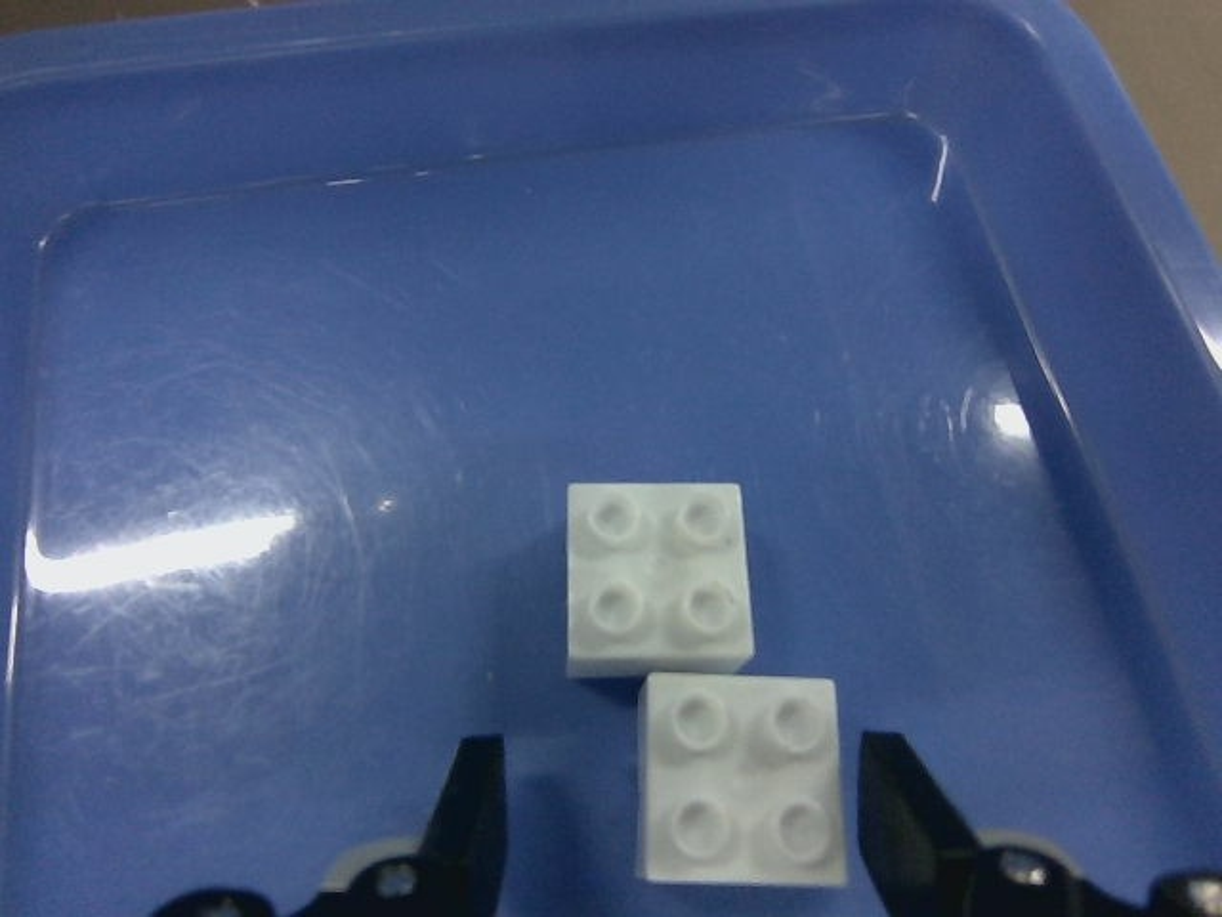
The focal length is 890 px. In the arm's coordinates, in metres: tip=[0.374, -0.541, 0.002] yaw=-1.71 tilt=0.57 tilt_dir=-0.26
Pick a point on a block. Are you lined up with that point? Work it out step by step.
Block: pixel (659, 597)
Where the gripper would land: (680, 778)
Offset right in the picture ≈ -0.005 m
Offset up in the picture ≈ 0.029 m
Picture right, in the arm's axes = (cos(yaw), sin(yaw)) = (cos(-1.71), sin(-1.71)) = (-0.139, -0.990)
Picture up, in the arm's axes = (-sin(yaw), cos(yaw)) = (0.990, -0.139)
Move = offset right · picture right + offset up · picture up = -0.005 · (-0.139, -0.990) + 0.029 · (0.990, -0.139) = (0.029, 0.001) m
Goal = tip + move = (0.374, -0.541) + (0.029, 0.001) = (0.403, -0.540) m
Length of the move = √(0.029² + 0.001²) = 0.029 m
Lined up (within 0.02 m)? 0.029 ≥ 0.02, so no
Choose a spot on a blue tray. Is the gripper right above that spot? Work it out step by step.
Blue tray: pixel (363, 276)
Where the gripper would land: (680, 778)
Offset right in the picture ≈ -0.068 m
Offset up in the picture ≈ 0.109 m
Picture right, in the arm's axes = (cos(yaw), sin(yaw)) = (cos(-1.71), sin(-1.71)) = (-0.139, -0.990)
Picture up, in the arm's axes = (-sin(yaw), cos(yaw)) = (0.990, -0.139)
Move = offset right · picture right + offset up · picture up = -0.068 · (-0.139, -0.990) + 0.109 · (0.990, -0.139) = (0.117, 0.052) m
Goal = tip + move = (0.374, -0.541) + (0.117, 0.052) = (0.491, -0.489) m
Length of the move = √(0.117² + 0.052²) = 0.128 m
Lined up (within 0.02 m)? 0.128 ≥ 0.02, so no
